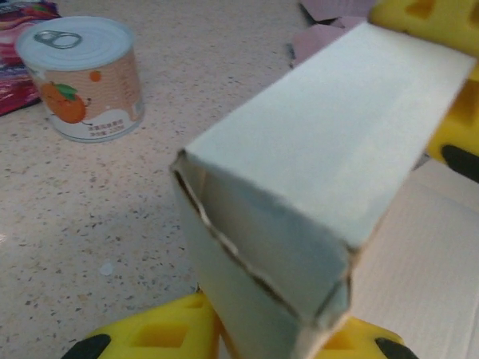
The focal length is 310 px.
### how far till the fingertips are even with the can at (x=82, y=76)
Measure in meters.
0.141 m.

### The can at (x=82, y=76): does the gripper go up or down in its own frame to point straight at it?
Go up.

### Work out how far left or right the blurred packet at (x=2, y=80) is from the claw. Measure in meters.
Around 0.191 m left.

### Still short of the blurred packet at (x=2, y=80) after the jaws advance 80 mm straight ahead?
yes

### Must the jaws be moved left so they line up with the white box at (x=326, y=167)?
no

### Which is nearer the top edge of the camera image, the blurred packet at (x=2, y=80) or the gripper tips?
The blurred packet at (x=2, y=80) is closer to the top edge than the gripper tips.

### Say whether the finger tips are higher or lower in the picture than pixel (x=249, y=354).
In the picture, the finger tips appear higher than pixel (x=249, y=354).

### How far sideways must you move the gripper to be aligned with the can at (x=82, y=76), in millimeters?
Around 104 mm left.

